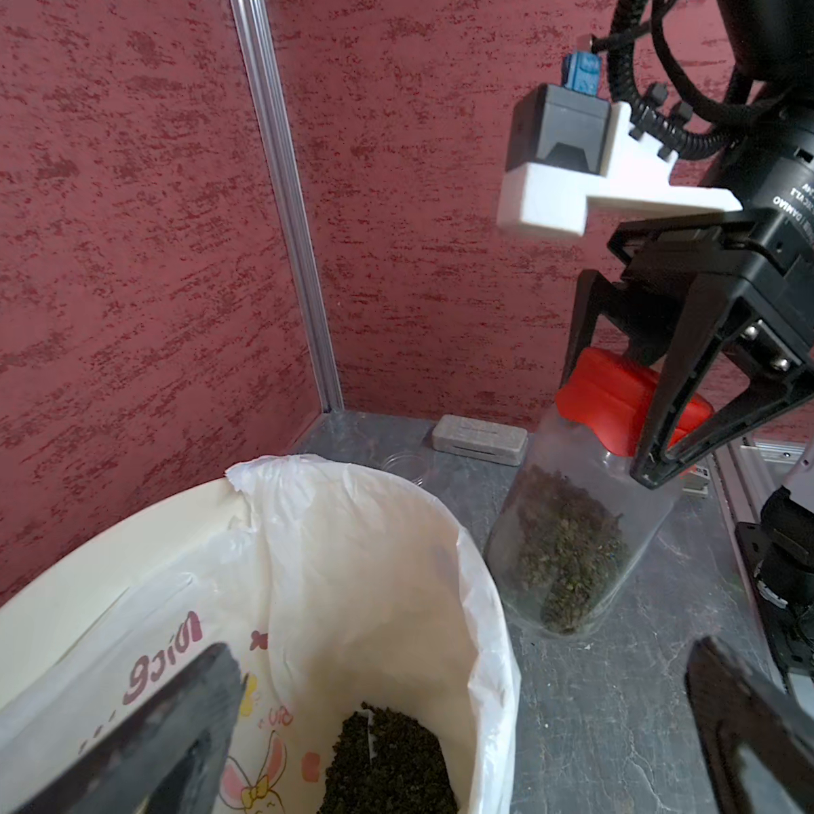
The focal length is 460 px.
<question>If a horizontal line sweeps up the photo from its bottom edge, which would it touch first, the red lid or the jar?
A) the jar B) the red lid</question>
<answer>A</answer>
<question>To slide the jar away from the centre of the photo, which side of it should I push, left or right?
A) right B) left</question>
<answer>B</answer>
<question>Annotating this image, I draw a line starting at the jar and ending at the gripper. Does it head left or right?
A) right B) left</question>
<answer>B</answer>
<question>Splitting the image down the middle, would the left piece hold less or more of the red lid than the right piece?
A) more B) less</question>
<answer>B</answer>
